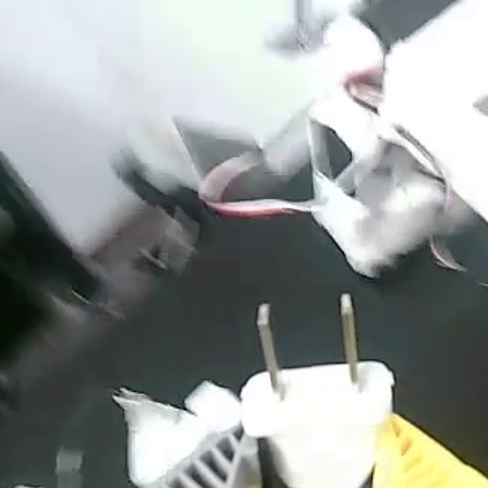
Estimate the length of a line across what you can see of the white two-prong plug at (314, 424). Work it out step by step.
True size ≈ 2.5 cm
Opposite edges: (243, 410), (377, 438)
Size in pixels = √((377 − 243)² + (438 − 410)²) = 137 px
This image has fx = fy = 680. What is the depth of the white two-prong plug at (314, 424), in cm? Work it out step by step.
Depth = focal length × true size ÷ size in pixels = 680 × 2.5 ÷ 137 = 12.4 cm
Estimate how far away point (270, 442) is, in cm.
12.3
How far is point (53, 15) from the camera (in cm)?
150.2
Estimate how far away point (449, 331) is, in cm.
44.6
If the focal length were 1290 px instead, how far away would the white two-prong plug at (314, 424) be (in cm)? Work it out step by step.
Depth = focal length × true size ÷ size in pixels = 1290 × 2.5 ÷ 137 = 23.5 cm
